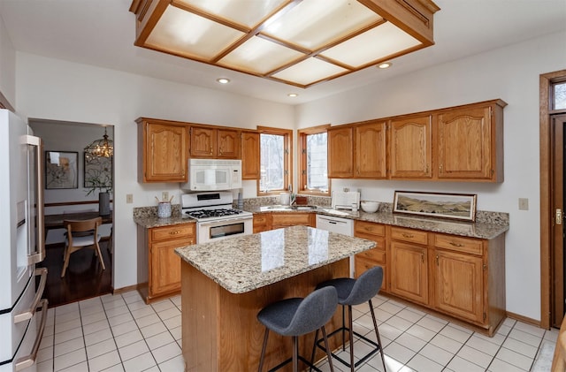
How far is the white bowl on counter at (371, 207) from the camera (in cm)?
388.3
